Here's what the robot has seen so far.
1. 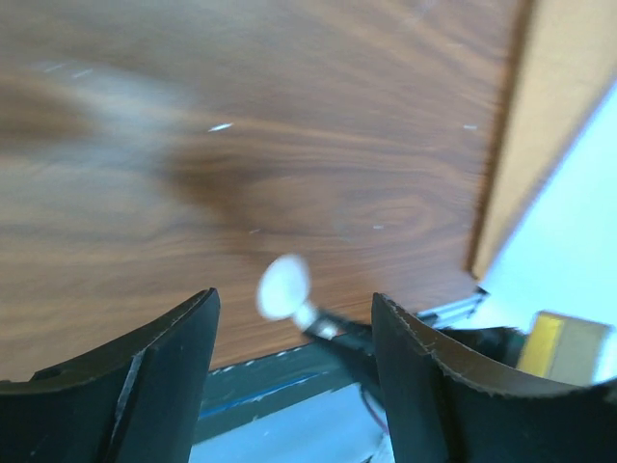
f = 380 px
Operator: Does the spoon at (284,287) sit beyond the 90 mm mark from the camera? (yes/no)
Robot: Yes.
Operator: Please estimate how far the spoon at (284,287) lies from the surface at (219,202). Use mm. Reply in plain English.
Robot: The real-world distance between the spoon at (284,287) and the surface at (219,202) is approximately 89 mm.
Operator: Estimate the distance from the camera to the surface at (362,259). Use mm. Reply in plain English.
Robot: In camera coordinates, the surface at (362,259) has a depth of 407 mm.
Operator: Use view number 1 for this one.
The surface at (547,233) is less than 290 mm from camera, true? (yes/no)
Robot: No.
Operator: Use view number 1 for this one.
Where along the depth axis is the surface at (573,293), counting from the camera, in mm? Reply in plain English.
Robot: The z-distance from the camera to the surface at (573,293) is 684 mm.
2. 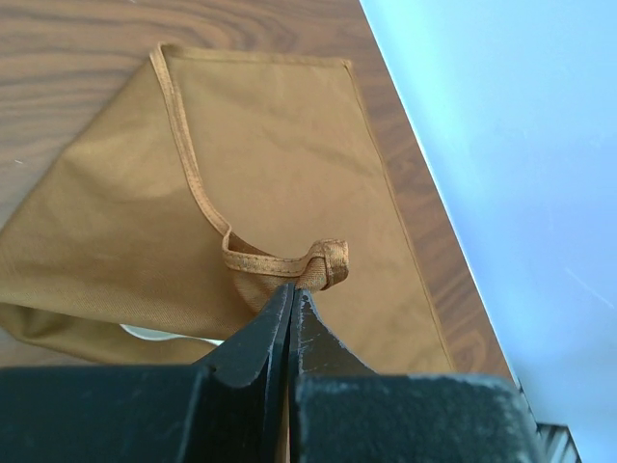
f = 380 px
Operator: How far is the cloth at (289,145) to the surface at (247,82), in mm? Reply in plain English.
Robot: The vector from the cloth at (289,145) to the surface at (247,82) has a length of 61 mm.
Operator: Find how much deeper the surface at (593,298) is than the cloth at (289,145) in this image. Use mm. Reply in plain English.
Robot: How much farther the surface at (593,298) is than the cloth at (289,145) from the camera: 96 mm.
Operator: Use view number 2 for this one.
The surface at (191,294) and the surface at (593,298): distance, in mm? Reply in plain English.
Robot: The surface at (191,294) and the surface at (593,298) sit about 433 mm from each other.
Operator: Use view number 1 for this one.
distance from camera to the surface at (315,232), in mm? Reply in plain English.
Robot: The distance between the camera and the surface at (315,232) comes out to 330 mm.
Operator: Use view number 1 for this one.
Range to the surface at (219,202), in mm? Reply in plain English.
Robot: The depth of the surface at (219,202) is 250 mm.
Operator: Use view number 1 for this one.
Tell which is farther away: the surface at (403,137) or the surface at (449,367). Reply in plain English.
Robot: Of the surface at (403,137) and the surface at (449,367), the one farther from the camera is the surface at (403,137).
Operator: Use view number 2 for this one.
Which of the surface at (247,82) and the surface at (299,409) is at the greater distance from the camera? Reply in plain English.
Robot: Between the surface at (247,82) and the surface at (299,409), the object deeper in the scene is the surface at (247,82).
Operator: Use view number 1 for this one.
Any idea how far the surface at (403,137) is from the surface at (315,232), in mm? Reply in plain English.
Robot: Measured point to point, the surface at (403,137) and the surface at (315,232) are 114 mm apart.
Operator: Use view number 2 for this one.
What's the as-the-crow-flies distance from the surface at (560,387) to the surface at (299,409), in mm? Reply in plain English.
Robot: Between the surface at (560,387) and the surface at (299,409), the distance is 581 mm.
